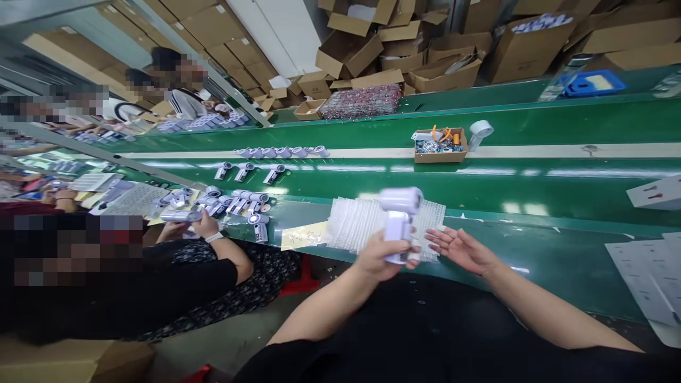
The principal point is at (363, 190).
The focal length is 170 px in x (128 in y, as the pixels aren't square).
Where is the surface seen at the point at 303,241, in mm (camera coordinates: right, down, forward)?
(-233, 262, 649)

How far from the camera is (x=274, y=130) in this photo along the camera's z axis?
1.331 meters

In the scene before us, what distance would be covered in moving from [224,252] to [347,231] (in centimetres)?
50.0

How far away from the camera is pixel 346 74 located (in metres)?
2.091

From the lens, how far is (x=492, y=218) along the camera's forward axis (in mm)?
558

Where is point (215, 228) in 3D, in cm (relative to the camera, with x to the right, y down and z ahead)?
(-60.6, 20.1, 68.2)

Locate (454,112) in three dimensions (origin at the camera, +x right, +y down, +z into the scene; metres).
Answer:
(0.482, -0.550, 0.879)

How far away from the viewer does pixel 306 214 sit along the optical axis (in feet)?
2.561

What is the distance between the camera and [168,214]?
26.81 inches

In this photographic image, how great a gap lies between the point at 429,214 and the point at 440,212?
0.046 m

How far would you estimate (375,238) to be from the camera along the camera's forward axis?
10.92 inches

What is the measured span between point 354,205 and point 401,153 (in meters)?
0.427

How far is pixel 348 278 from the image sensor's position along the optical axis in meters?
0.261

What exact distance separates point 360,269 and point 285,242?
513mm

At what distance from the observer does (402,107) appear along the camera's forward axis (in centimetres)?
100.1

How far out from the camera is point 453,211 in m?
0.591
